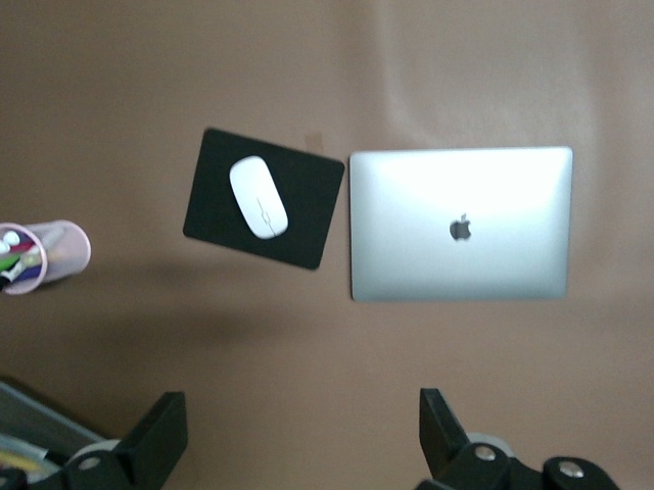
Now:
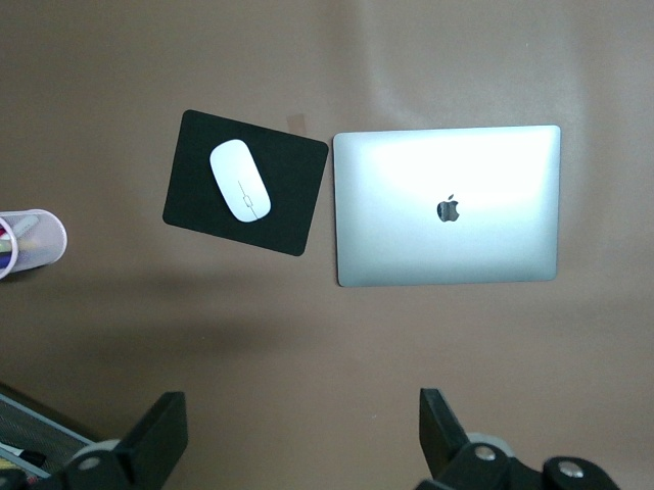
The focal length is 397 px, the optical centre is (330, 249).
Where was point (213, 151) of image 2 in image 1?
[232, 168]
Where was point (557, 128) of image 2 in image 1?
[569, 150]
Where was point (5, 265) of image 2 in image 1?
[36, 276]
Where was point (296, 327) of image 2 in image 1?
[310, 339]
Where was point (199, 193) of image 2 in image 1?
[219, 208]
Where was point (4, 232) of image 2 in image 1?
[34, 244]
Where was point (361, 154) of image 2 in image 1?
[376, 173]
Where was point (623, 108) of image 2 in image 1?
[636, 132]
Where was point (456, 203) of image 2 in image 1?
[468, 223]
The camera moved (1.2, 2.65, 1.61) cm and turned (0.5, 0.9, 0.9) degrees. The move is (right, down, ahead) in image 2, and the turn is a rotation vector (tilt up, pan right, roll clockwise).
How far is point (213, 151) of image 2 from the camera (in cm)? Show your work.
Match in image 1: (232, 168)
Lens distortion: small
With the camera's turn undone = (232, 168) rotated by (-0.5, -0.9, -0.9) degrees = (224, 173)
Disparity in y = 173 − 151 = 22 px
Pixels from centre = 173 − 249 = -76 px
Depth = (focal length × move down − pixels from centre × move ahead) ÷ disparity = (397 × 2.65 − (-76) × 1.61) ÷ 22 = (1052.05 − (-122.36)) ÷ 22 = 1174.41 ÷ 22 = 53.4 cm
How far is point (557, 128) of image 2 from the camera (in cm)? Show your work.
Match in image 1: (569, 150)
Lens distortion: small
With the camera's turn undone = (569, 150) rotated by (-0.5, -0.9, -0.9) degrees = (559, 151)
Disparity in y = 151 − 128 = 23 px
Pixels from centre = 151 − 249 = -98 px
Depth = (focal length × move down − pixels from centre × move ahead) ÷ disparity = (397 × 2.65 − (-98) × 1.61) ÷ 23 = (1052.05 − (-157.78)) ÷ 23 = 1209.83 ÷ 23 = 52.6 cm
